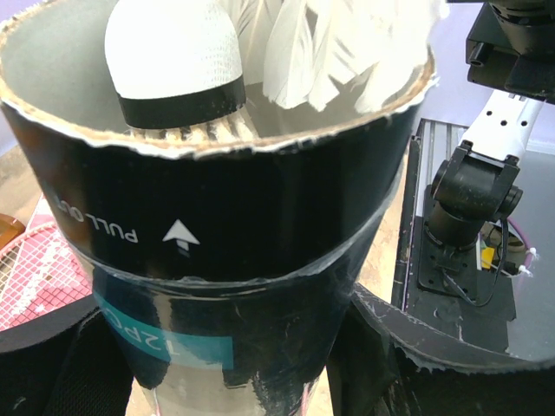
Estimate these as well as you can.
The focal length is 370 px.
[request] How much further from the camera does the point at (447,55) appear to be than the point at (157,165)?
[reply] 0.617 meters
[request] How much further from the camera does the point at (485,345) appear to be than the point at (264,42)?
[reply] 0.336 meters
[request] How much further from the camera does the point at (530,325) appear to be than the point at (547,71)?
[reply] 0.206 meters
